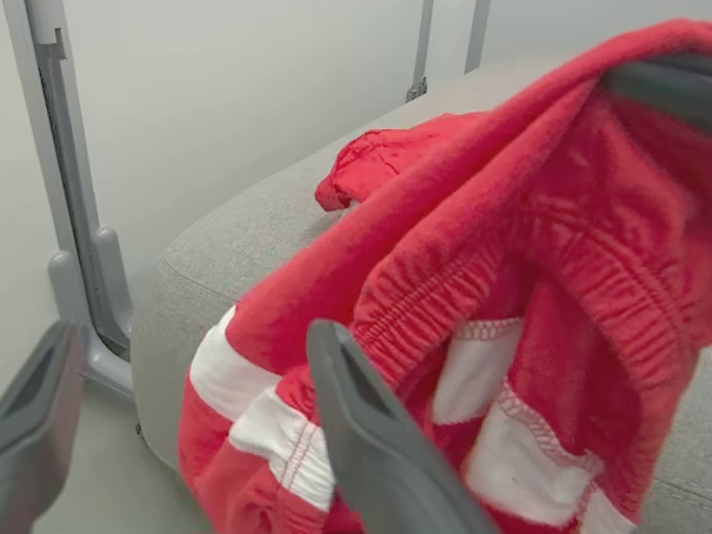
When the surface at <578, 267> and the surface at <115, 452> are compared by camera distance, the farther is the surface at <115, 452>.
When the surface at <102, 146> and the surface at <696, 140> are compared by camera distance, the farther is the surface at <102, 146>.
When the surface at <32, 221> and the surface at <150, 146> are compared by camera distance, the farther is the surface at <150, 146>.
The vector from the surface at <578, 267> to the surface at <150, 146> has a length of 733 mm.
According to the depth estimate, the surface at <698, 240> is 166 mm from the camera.
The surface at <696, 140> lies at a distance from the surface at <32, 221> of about 668 mm.
